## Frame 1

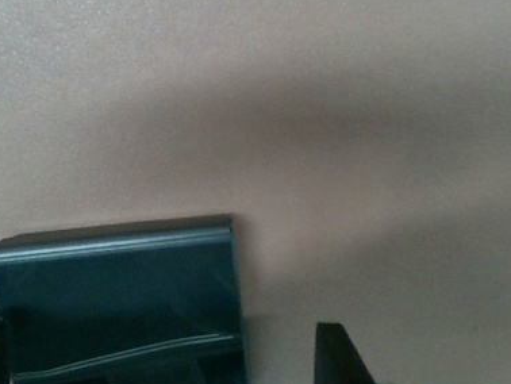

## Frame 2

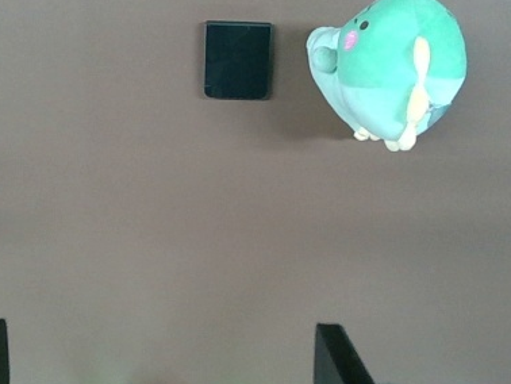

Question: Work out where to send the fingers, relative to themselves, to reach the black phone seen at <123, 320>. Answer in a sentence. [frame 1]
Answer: Head 0.012 m to the left, 0.010 m up and 0.011 m back.

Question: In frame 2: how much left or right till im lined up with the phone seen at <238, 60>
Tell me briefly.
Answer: 0.057 m to the right, approximately.

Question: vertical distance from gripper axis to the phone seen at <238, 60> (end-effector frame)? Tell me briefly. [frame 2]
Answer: A correction of 0.105 m up.

